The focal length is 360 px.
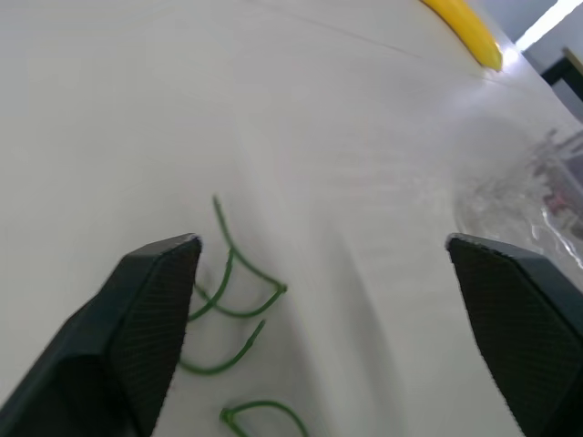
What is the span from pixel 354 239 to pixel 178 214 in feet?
0.297

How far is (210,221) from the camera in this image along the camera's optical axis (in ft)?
0.479

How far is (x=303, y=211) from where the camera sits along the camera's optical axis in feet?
0.579

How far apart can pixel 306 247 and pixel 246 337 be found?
0.172ft

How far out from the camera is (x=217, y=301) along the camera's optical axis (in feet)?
0.429

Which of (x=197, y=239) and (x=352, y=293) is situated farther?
(x=352, y=293)

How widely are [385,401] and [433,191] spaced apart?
0.154m

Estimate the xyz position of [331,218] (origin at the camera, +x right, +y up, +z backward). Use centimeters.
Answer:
(2.0, 0.0, -18.4)

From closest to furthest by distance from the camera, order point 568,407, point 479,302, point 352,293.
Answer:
point 568,407 → point 479,302 → point 352,293

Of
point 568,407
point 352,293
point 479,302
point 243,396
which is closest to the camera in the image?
point 568,407

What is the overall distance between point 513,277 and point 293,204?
11.5 cm

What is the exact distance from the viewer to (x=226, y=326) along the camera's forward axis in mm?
128

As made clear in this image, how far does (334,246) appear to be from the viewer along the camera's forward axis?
6.92 inches

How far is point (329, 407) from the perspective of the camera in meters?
0.132

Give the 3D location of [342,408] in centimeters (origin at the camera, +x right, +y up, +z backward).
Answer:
(1.9, -7.2, -13.4)

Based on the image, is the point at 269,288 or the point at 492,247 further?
the point at 269,288

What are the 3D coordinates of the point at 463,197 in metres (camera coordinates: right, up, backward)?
(0.129, 0.016, -0.269)

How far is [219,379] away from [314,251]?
0.235ft

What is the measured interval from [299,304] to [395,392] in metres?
0.056

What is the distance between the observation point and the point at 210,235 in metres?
0.143

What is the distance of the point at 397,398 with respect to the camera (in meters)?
0.149

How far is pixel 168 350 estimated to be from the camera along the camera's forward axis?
0.075 meters

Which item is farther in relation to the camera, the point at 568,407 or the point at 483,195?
the point at 483,195
